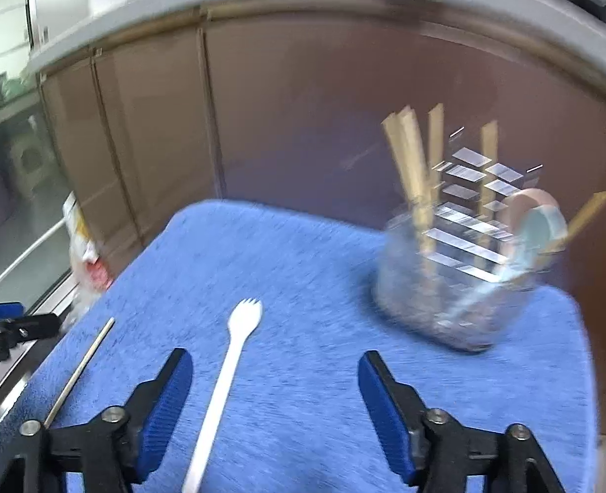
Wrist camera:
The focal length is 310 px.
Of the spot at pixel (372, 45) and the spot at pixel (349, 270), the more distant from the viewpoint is the spot at pixel (349, 270).
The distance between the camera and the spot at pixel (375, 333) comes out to 0.272 m.
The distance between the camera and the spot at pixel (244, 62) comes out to 0.317 m.
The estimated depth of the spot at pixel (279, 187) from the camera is 0.416 m.
